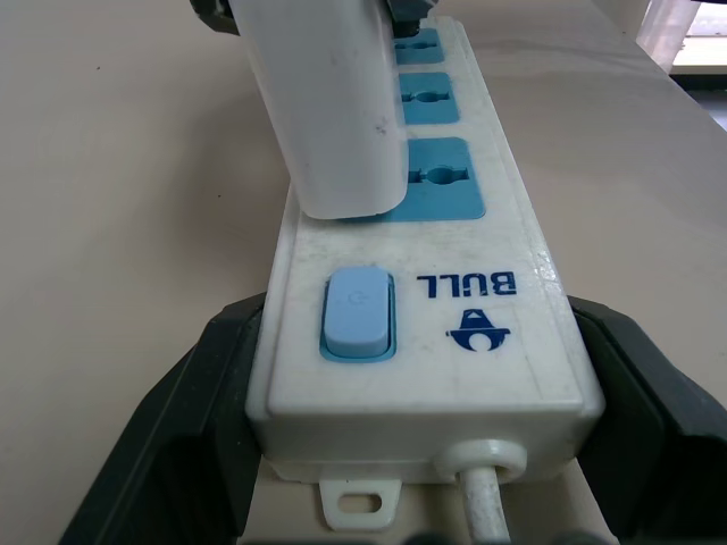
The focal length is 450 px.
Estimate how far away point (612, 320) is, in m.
0.076
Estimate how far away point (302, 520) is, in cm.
8.6
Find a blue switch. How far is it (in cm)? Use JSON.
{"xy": [358, 311], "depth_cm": 7.6}
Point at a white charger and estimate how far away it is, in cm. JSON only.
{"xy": [331, 115], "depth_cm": 7.5}
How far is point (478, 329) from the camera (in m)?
0.076
